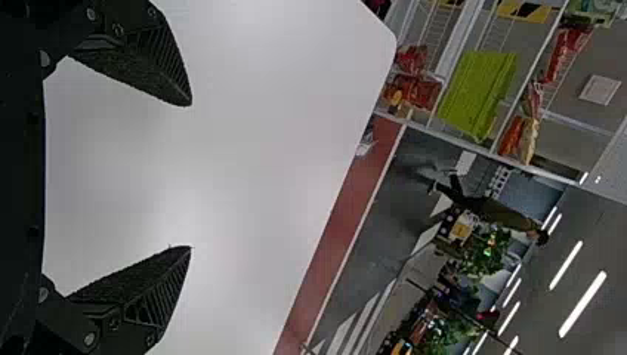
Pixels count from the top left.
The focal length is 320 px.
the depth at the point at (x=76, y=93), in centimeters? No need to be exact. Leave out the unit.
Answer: 21
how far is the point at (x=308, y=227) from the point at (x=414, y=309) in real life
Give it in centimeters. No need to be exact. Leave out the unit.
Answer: 1028
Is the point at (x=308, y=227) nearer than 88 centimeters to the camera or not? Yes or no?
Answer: yes
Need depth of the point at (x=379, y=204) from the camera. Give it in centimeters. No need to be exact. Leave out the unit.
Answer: 364
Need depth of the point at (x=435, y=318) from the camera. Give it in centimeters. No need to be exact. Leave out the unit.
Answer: 938
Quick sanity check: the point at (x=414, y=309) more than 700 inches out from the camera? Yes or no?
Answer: no
